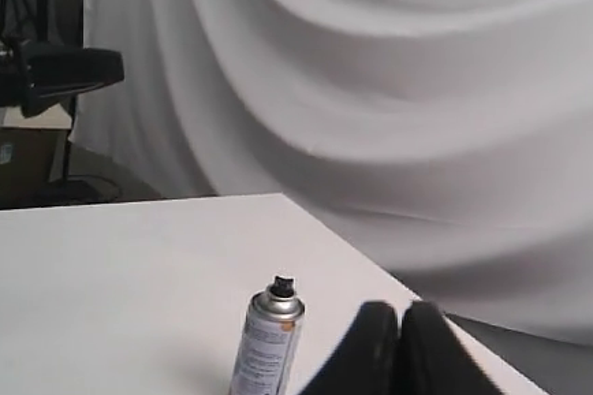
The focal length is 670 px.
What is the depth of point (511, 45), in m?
1.207
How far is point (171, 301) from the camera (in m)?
0.923
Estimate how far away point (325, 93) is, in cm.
159.5
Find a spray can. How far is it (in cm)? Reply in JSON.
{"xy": [273, 320], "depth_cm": 70.1}
